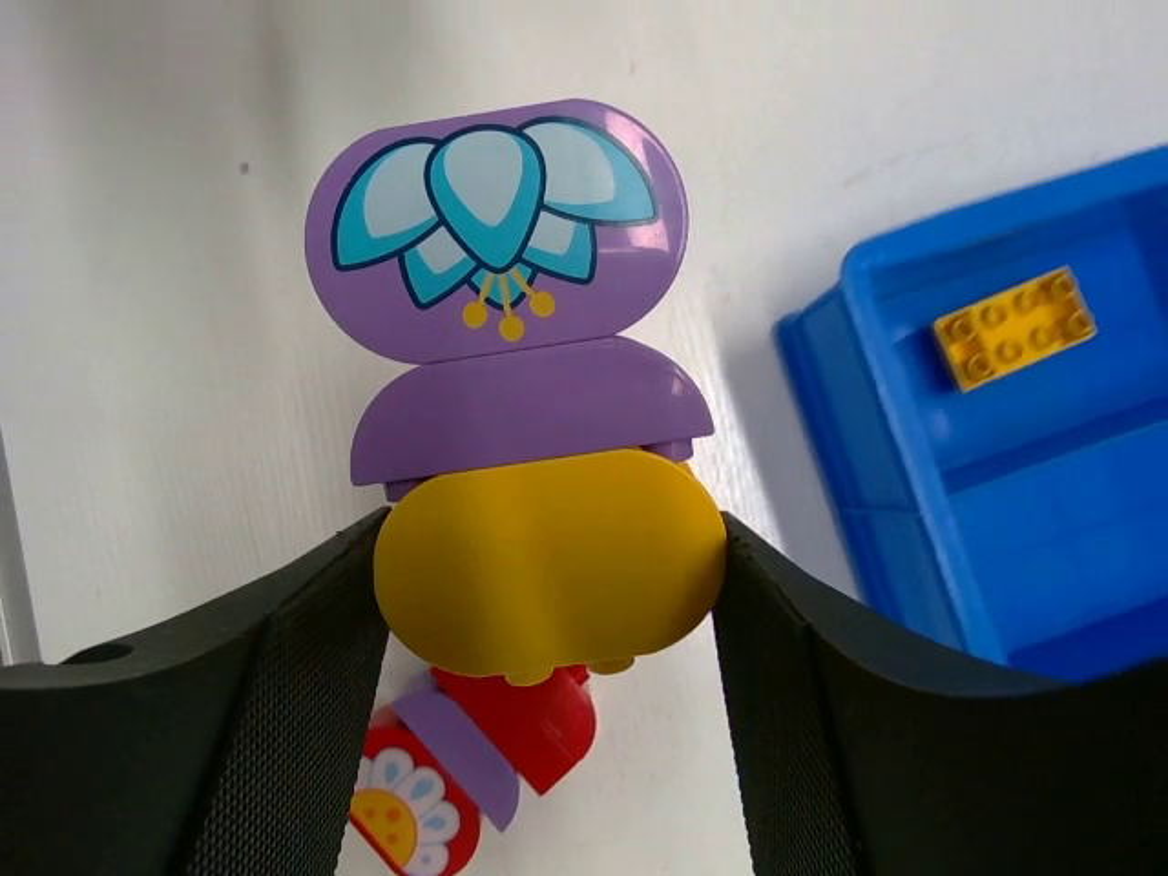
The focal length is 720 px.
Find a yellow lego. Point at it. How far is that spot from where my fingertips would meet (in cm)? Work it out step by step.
Where the fingertips would meet: at (554, 528), depth ~ 14.9 cm
Yellow lego: at (1041, 318), depth ~ 29.5 cm
Ahead = object depth - fingertip depth = 29.5 - 14.9 = 14.6 cm
Right of the fingertips ~ 19.7 cm
Down from the fingertips ~ -7.1 cm
Distance = sqrt(ahead**2 + right**2 + down**2) = sqrt(14.6**2 + 19.7**2 + (-7.1)**2) = 25.5 cm
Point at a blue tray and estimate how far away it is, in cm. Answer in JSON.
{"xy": [1004, 506], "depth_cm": 30.8}
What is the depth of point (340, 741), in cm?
11.2
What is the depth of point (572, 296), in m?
0.116
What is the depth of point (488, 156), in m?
0.113
